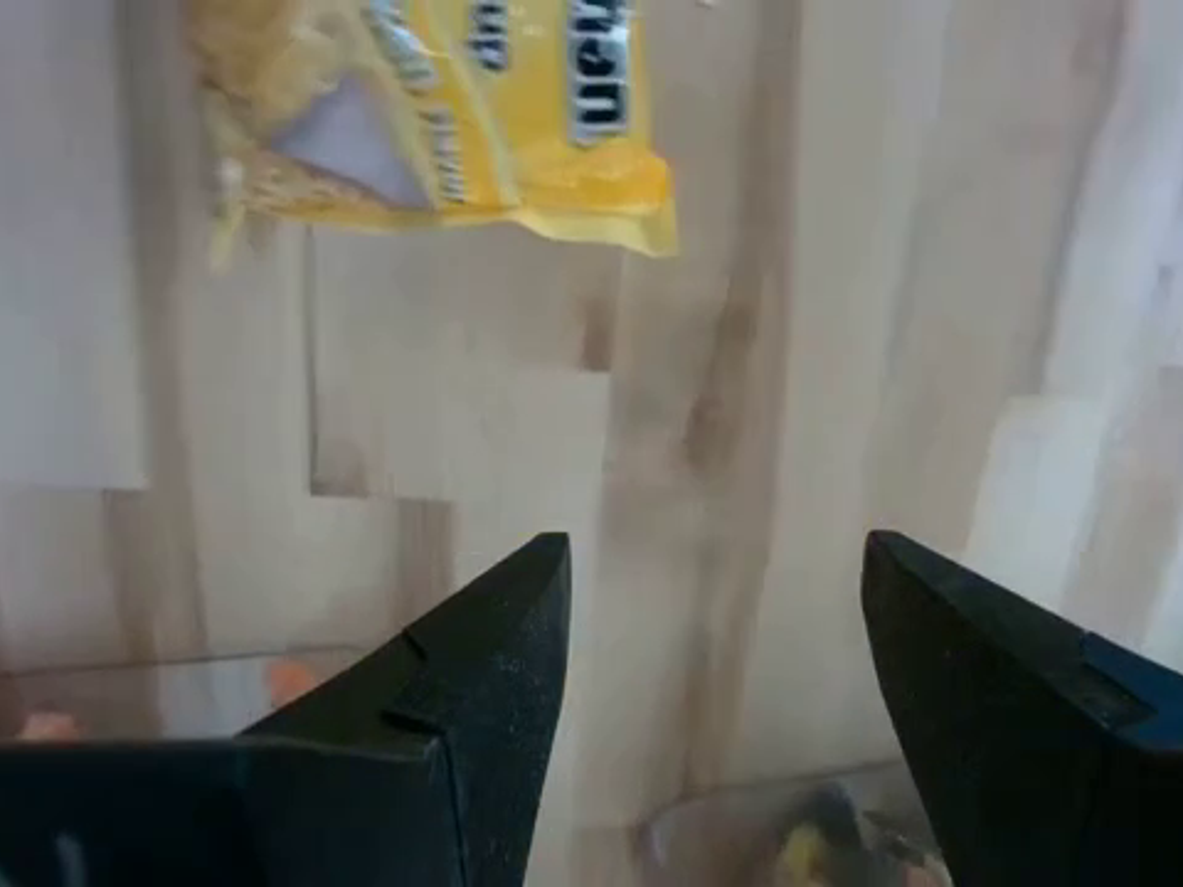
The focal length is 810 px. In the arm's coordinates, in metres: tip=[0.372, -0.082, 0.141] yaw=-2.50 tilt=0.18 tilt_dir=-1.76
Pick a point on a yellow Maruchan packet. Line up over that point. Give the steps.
Yellow Maruchan packet: at (410, 112)
Where the gripper would land: (632, 397)
Gap right in the image ~ -0.055 m
Gap up in the image ~ 0.073 m
Image right, in the arm's axes = (cos(yaw), sin(yaw)) = (cos(-2.50), sin(-2.50)) = (-0.801, -0.598)
Image up, in the arm's axes = (-sin(yaw), cos(yaw)) = (0.598, -0.801)
Move = gap right * image right + gap up * image up = -0.055 * (-0.801, -0.598) + 0.073 * (0.598, -0.801) = (0.088, -0.026) m
Target = tip + move = (0.372, -0.082) + (0.088, -0.026) = (0.460, -0.108) m
Length of the move = sqrt(0.088**2 + (-0.026)**2) = 0.092 m
Lined up before the move (within 0.02 m)? 0.092 >= 0.02, so no
